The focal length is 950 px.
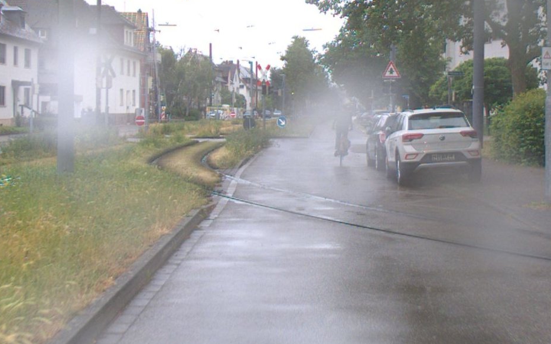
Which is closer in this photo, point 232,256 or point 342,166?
point 232,256

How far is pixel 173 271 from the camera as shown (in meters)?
9.25

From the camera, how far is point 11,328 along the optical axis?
5.75 metres

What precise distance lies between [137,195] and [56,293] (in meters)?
6.52

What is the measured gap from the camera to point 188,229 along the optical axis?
11494 mm

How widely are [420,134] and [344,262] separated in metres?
10.5

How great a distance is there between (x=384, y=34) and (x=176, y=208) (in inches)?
1238

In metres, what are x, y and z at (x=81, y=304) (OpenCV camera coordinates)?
(-1.36, 0.88, 6.82)

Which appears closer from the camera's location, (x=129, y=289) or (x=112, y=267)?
(x=129, y=289)

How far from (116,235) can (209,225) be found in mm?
3722

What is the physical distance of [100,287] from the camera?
7.52m

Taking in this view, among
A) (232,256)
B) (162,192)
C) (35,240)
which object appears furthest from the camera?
(162,192)

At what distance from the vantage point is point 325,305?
7.55 m

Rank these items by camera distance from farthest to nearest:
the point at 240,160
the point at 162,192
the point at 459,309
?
the point at 240,160, the point at 162,192, the point at 459,309

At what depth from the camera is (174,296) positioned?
795 centimetres

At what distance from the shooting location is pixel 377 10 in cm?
4293

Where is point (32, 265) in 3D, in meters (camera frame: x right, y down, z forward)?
(-1.66, 0.60, 6.66)

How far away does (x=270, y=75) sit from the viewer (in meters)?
56.0

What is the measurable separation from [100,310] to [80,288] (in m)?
0.38

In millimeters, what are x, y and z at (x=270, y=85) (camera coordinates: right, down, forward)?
(-298, -4867, 55988)

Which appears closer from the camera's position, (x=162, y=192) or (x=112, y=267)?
(x=112, y=267)

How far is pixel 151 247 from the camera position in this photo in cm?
960

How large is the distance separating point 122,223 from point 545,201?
7687 mm
